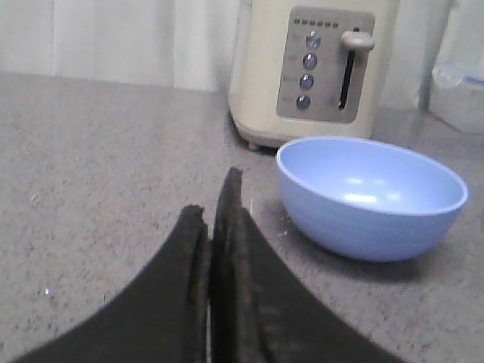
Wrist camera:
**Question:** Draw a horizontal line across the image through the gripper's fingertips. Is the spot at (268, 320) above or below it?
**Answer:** below

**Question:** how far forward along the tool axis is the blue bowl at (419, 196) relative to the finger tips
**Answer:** 0.248 m

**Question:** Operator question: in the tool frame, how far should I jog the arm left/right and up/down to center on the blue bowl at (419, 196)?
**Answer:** 0.157 m to the right / 0.113 m down

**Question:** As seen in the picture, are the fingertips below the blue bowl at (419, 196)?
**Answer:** yes

